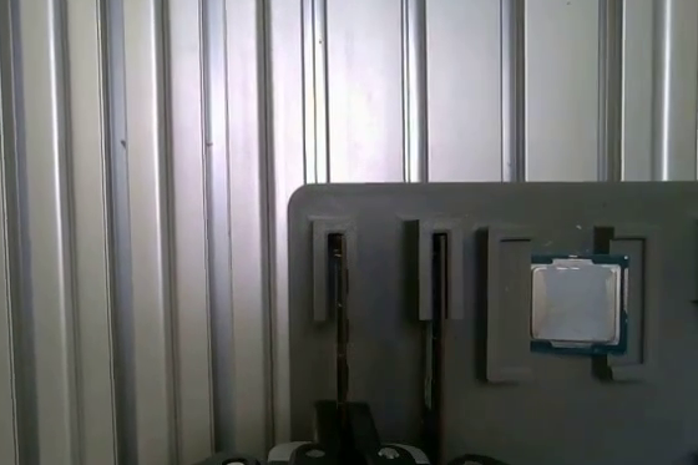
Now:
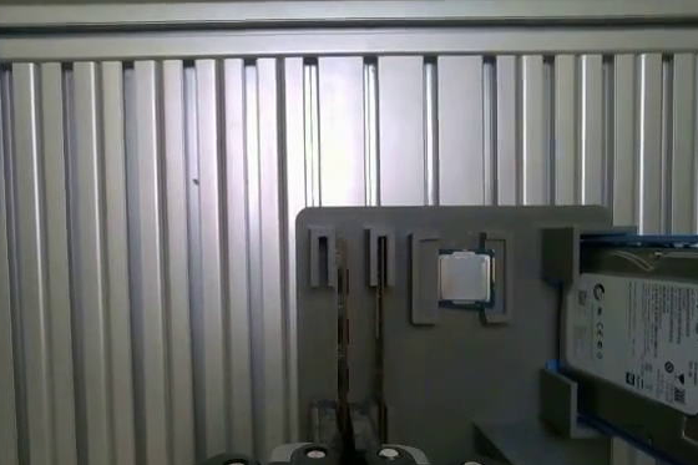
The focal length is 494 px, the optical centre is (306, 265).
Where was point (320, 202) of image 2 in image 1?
[329, 169]
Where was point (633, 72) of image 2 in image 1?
out of view
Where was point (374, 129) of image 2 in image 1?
[418, 53]
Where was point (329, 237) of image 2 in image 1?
[346, 233]
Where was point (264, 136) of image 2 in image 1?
[236, 65]
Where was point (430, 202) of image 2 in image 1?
[509, 171]
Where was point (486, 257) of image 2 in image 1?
[614, 268]
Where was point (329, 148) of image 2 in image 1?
[344, 86]
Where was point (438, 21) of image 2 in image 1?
out of view
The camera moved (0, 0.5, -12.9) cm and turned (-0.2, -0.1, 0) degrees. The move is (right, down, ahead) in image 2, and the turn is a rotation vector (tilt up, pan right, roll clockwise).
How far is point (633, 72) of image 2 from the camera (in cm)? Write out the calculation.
Match in image 1: out of view, so can't triangulate
Depth ≈ 32.1 cm
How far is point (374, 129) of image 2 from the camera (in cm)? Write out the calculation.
Match in image 1: (418, 53)
Lens distortion: small
Without the rotation = (418, 53) rotated by (0.2, 0.1, 0) degrees = (419, 51)
Disparity in y = 51 - 129 = -78 px
Pixels from centre = 51 - 265 = -214 px
Depth = (focal length × move down - pixels from centre × move ahead) / disparity = (494 × 0.5 - (-214) × (-12.9)) / (-78) = (247 - 2760.6) / (-78) = -2513.6 / (-78) = 32.2 cm
